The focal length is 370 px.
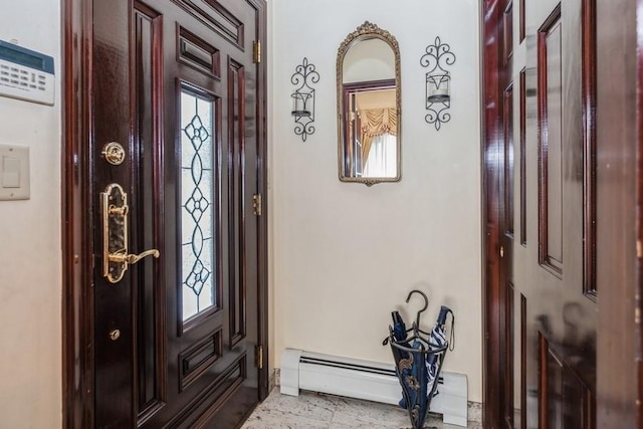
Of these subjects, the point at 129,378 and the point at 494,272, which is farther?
the point at 494,272

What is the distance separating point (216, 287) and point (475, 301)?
1315 millimetres

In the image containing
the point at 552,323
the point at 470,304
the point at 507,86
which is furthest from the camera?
the point at 470,304

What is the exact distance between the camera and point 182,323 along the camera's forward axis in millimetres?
1471

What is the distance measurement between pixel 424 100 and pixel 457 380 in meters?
1.47

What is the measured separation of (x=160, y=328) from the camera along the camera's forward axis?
1364 millimetres

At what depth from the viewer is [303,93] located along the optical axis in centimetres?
219

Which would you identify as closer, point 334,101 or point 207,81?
point 207,81

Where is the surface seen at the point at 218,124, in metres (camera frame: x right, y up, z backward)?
(-0.47, 0.41, -1.70)

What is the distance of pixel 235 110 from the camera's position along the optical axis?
183 cm

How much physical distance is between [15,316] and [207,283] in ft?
2.62

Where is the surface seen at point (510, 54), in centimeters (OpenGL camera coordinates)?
(78, 66, -154)

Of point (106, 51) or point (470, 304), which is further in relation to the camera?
point (470, 304)

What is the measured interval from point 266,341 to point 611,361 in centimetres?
190

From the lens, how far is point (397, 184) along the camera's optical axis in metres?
2.06

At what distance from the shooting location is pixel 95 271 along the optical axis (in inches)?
43.3

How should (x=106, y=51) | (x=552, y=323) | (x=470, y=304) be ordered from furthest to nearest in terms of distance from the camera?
1. (x=470, y=304)
2. (x=106, y=51)
3. (x=552, y=323)

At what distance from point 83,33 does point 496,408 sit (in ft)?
7.13

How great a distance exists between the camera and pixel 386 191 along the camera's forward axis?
208 centimetres

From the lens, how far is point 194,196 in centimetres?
157

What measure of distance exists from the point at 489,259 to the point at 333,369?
3.39 ft

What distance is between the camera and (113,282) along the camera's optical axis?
3.81 ft

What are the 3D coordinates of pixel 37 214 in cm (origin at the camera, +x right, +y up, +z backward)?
(-73, 0, -96)
